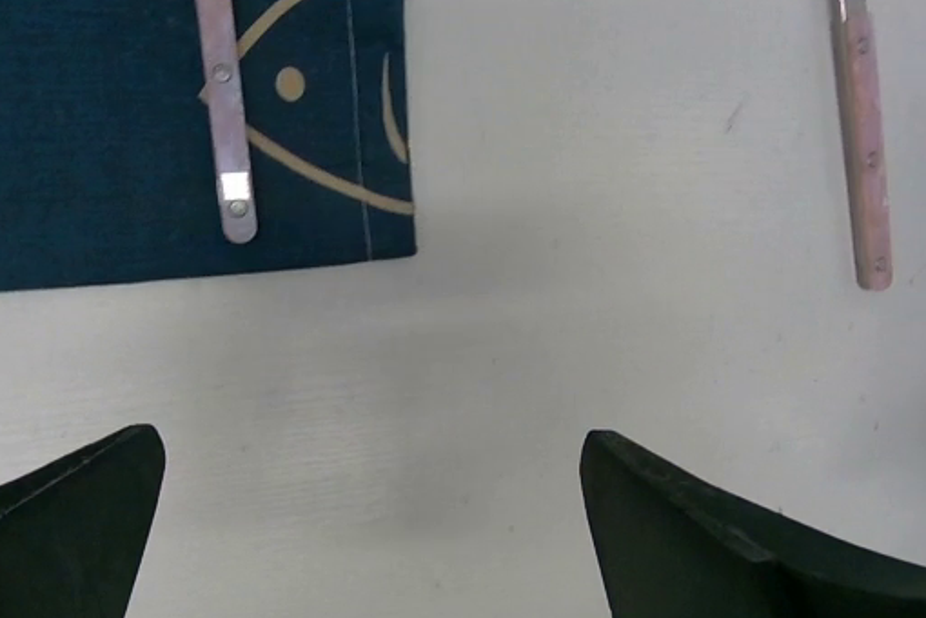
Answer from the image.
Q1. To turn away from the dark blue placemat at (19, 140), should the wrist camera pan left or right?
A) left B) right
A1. B) right

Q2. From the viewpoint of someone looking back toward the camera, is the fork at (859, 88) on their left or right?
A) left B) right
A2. A) left

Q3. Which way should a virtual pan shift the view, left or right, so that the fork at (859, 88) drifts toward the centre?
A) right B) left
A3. A) right

